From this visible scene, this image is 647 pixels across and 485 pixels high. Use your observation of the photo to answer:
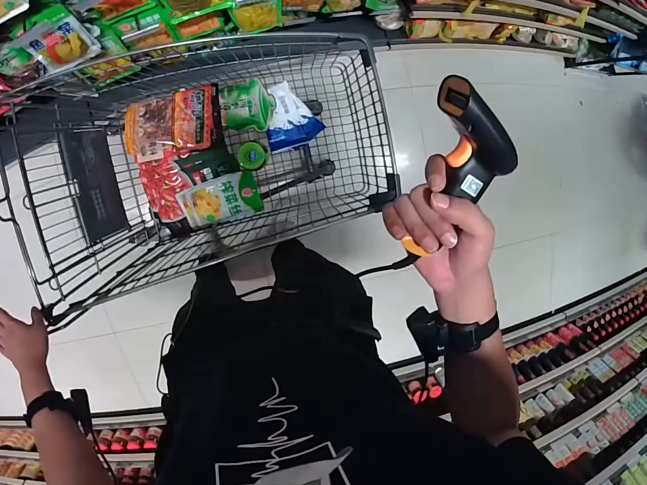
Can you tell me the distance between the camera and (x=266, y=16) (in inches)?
34.66

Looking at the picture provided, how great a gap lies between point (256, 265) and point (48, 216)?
918 mm

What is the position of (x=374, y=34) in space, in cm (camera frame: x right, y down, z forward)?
(24.3, -82.8, 123.7)

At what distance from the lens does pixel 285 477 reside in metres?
0.23

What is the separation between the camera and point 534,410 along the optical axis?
49.63 inches

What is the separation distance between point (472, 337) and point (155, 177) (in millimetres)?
839

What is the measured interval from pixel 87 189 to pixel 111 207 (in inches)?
3.27

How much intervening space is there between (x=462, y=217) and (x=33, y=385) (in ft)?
2.00

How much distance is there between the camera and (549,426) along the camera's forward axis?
1206mm

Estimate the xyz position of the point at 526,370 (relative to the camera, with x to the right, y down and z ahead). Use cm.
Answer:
(108.4, 60.0, 152.5)

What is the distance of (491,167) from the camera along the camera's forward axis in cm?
29.4

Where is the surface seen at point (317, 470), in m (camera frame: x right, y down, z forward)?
(0.003, 0.174, 0.235)

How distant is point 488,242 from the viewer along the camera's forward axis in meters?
0.32

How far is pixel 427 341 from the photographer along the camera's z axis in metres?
0.40

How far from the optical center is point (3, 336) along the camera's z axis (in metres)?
0.40

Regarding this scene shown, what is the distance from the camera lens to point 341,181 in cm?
96.2

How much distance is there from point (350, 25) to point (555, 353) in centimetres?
184.9
